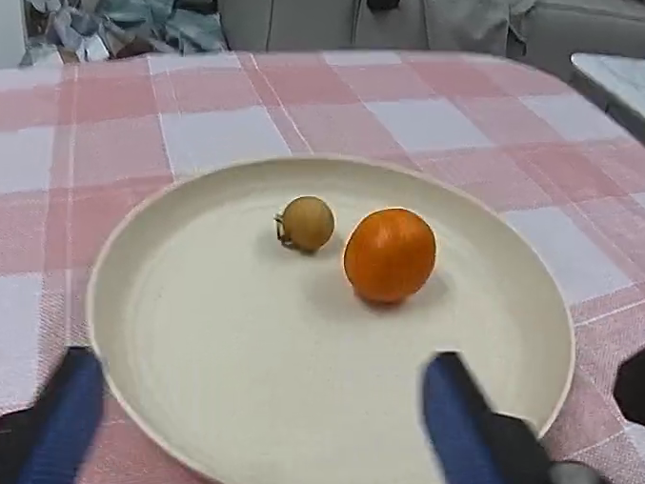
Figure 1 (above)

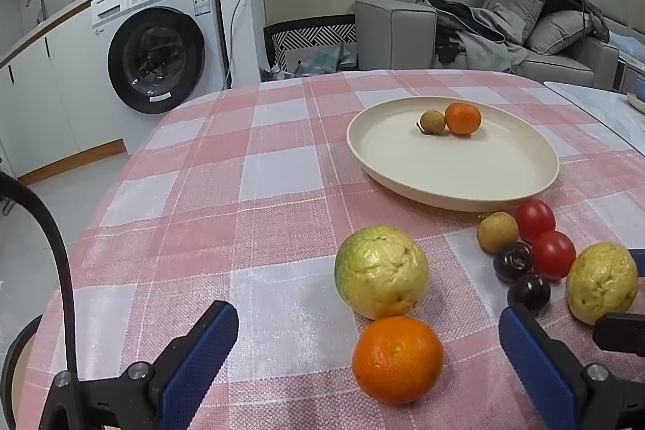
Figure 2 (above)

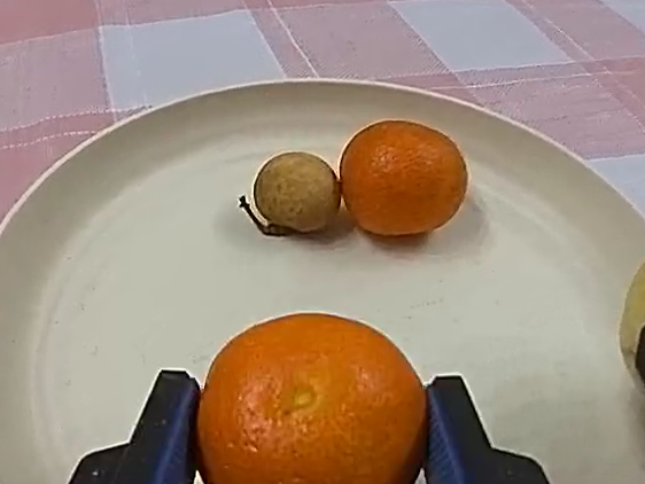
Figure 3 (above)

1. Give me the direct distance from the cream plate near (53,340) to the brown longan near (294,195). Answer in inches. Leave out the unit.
3.2
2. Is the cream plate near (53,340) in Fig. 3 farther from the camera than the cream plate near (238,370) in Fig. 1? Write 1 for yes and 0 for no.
0
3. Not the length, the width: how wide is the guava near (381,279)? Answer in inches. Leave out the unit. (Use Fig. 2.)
1.8
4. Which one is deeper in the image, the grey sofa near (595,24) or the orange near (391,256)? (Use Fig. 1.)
grey sofa
